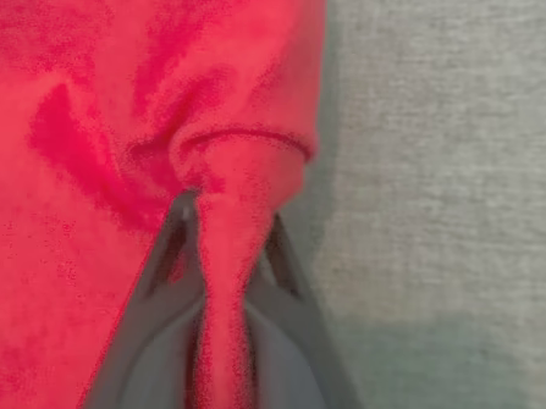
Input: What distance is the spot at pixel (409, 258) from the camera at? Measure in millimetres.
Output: Maybe 127 millimetres.
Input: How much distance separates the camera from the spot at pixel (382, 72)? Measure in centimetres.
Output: It's about 14.2 centimetres away.
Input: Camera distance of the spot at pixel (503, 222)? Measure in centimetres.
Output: About 12.5 centimetres.
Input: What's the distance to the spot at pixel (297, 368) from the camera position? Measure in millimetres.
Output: It's about 71 millimetres away.
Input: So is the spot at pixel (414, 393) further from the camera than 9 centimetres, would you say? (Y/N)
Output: Y
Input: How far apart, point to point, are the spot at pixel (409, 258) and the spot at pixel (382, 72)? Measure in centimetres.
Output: Straight line: 4.5 centimetres.
